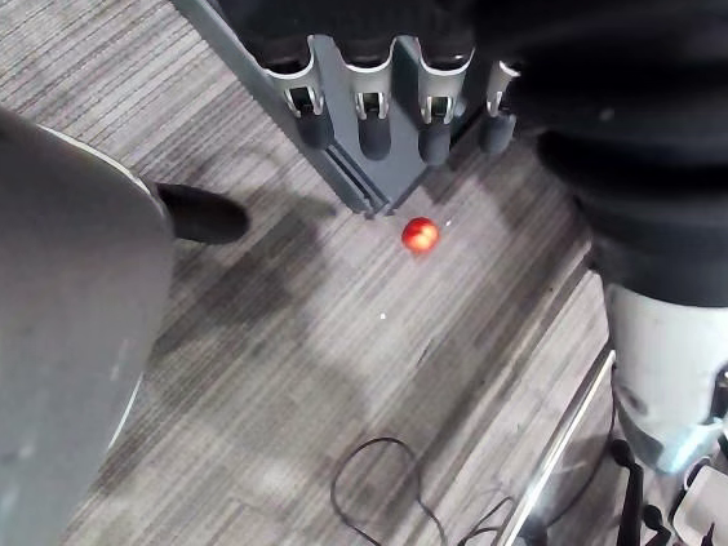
[request] What's the minimum gripper opening that fits around the small red ball, in m?
[reply] 0.06 m
[request] Say the depth of the small red ball. Use m.
[reply] 0.65 m
